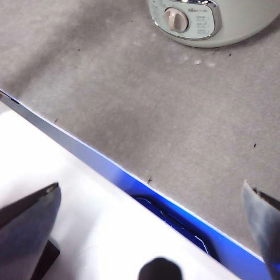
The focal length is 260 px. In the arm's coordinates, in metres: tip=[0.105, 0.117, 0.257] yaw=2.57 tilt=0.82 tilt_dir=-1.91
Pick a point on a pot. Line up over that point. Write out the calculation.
Pot: pixel (211, 20)
Where the gripper would land: (199, 232)
Offset right in the image ≈ 0.040 m
Offset up in the image ≈ 0.271 m
Image right, in the arm's axes = (cos(yaw), sin(yaw)) = (cos(2.57), sin(2.57)) = (-0.841, 0.541)
Image up, in the arm's axes = (-sin(yaw), cos(yaw)) = (-0.541, -0.841)
Move = offset right × image right + offset up × image up = 0.040 × (-0.841, 0.541) + 0.271 × (-0.541, -0.841) = (-0.180, -0.206) m
Target = tip + move = (0.105, 0.117) + (-0.180, -0.206) = (-0.075, -0.089) m
Distance to move = √((-0.180)² + (-0.206)²) = 0.274 m
Lined up before the move (within 0.02 m)? 0.274 ≥ 0.02, so no
